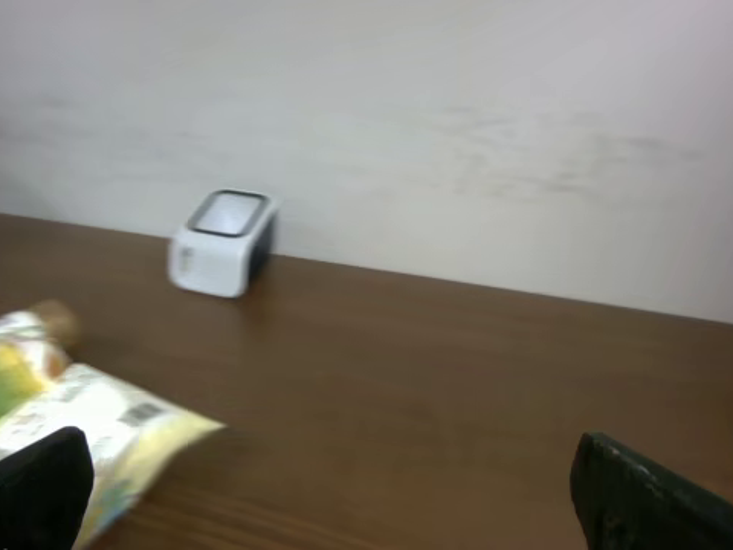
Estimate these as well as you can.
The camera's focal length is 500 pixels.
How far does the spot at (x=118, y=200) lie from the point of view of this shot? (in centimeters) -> 68.0 cm
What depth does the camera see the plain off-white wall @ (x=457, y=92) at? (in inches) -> 21.7 in
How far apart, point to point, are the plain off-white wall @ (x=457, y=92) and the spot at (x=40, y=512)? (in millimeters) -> 553 mm
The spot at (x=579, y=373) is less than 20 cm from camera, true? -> no
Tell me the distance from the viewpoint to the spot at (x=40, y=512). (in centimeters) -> 7.6 cm
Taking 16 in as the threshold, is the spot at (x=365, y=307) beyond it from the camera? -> yes
